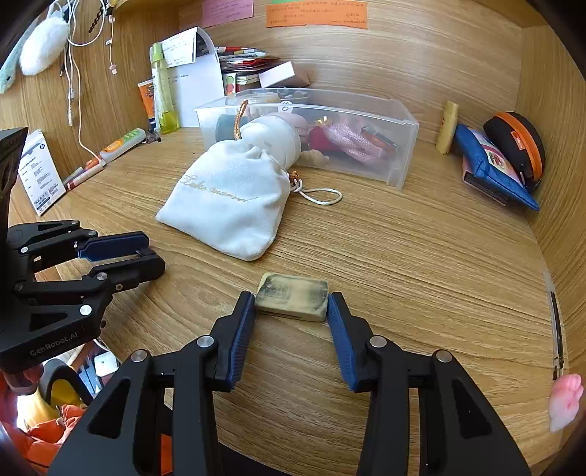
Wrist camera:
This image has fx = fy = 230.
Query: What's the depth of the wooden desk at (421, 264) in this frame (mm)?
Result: 148 millimeters
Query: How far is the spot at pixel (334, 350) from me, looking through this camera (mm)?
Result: 108 millimeters
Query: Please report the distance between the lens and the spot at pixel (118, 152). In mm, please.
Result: 325 millimeters
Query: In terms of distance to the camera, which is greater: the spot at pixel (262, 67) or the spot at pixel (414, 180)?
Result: the spot at pixel (262, 67)
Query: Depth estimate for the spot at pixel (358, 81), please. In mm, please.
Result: 336 millimeters
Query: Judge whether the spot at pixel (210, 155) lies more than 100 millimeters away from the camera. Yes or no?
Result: yes
